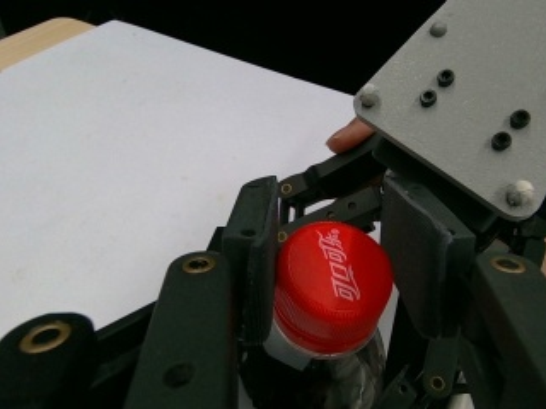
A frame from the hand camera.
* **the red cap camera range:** 9.5 cm
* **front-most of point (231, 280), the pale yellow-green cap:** pale yellow-green cap not found
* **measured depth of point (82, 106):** 43.2 cm
